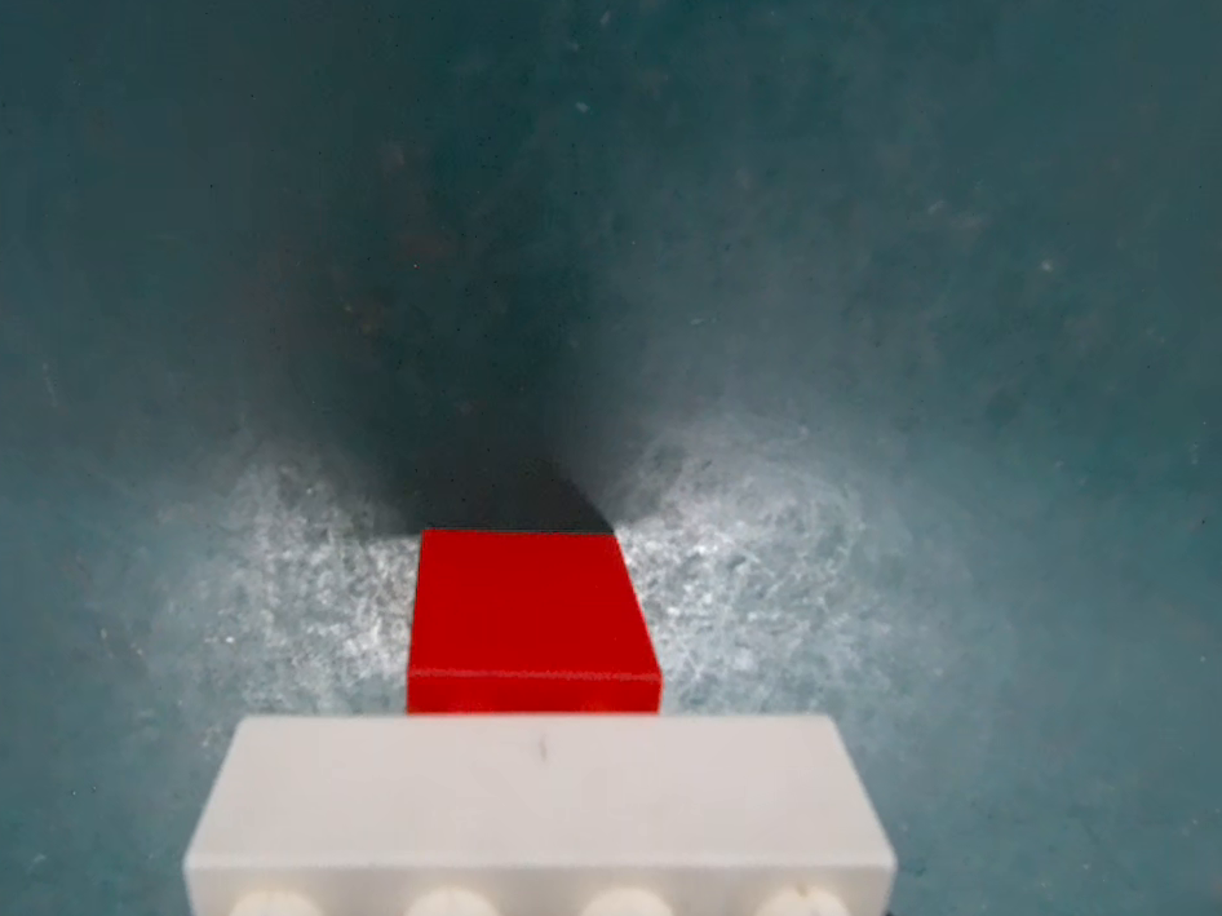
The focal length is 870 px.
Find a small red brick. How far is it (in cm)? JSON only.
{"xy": [527, 618], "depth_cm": 11.4}
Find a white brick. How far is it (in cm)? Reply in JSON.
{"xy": [539, 806], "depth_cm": 8.0}
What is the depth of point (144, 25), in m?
0.110
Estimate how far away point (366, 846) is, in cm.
7.6
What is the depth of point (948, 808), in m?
0.161
